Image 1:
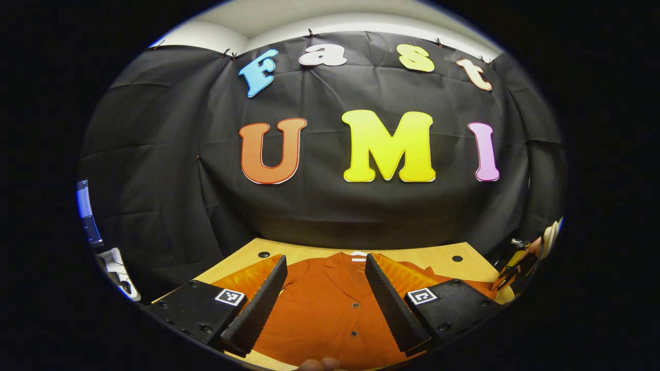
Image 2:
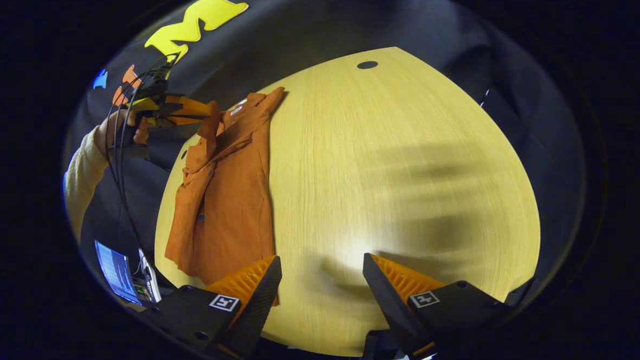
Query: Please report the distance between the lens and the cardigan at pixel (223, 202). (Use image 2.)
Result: 30.2 centimetres
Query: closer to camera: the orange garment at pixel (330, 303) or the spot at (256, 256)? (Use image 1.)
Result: The orange garment at pixel (330, 303)
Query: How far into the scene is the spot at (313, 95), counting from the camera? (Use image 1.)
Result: 57.7 centimetres
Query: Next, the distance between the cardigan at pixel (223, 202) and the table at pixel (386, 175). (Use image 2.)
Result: 29.2 centimetres
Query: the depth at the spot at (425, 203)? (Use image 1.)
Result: 56.2 centimetres
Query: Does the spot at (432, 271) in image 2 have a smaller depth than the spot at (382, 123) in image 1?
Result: Yes
